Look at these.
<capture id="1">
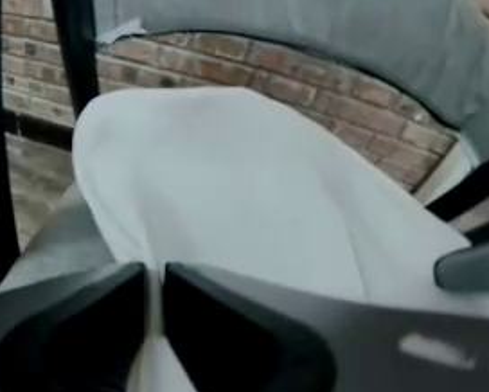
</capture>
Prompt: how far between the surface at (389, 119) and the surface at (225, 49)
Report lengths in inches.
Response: 16.7 in.

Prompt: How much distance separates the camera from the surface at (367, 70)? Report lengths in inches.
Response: 13.9 in.

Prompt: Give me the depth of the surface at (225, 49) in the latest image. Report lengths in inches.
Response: 20.0 in.

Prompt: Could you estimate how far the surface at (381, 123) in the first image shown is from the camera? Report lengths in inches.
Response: 25.8 in.

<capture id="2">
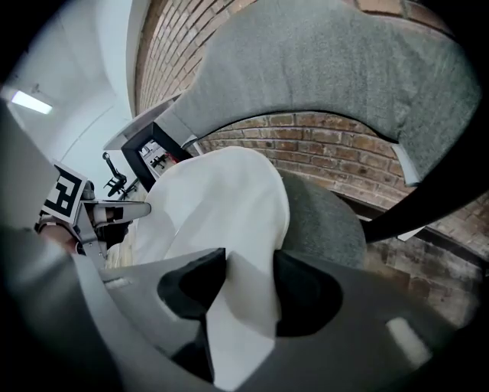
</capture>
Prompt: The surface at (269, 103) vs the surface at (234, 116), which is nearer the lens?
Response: The surface at (269, 103).

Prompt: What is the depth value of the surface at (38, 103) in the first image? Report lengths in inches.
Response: 22.7 in.

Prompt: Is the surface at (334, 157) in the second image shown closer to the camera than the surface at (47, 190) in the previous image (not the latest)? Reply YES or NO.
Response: YES.

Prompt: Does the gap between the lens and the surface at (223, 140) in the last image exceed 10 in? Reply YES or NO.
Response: YES.

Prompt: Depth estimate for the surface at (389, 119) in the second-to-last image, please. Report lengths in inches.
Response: 25.5 in.

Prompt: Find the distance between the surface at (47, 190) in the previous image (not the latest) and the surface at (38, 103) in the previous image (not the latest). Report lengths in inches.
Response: 10.1 in.

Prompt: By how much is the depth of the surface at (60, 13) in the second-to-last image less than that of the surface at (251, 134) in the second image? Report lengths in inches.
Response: 17.7 in.

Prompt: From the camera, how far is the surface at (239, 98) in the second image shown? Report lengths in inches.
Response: 8.9 in.

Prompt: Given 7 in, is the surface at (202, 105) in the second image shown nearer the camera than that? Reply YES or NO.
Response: NO.

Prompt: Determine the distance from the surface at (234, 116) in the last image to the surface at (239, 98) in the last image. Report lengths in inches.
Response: 1.8 in.

